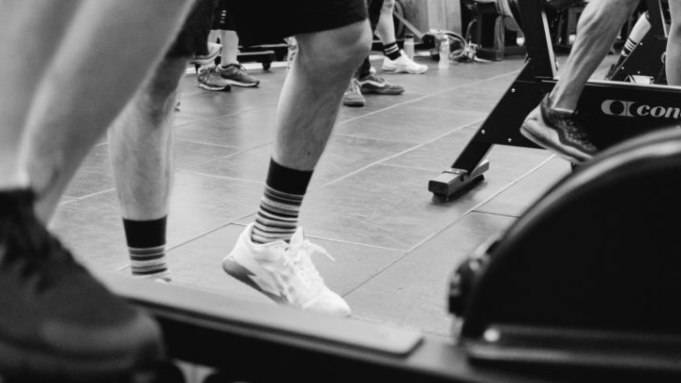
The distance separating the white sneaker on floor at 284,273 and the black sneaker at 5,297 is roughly 3.3 feet.
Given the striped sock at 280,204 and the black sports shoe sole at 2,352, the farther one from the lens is the striped sock.
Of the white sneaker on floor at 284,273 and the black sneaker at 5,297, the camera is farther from the white sneaker on floor.
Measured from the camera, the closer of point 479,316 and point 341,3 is point 479,316.
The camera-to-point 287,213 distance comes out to 8.4 feet.
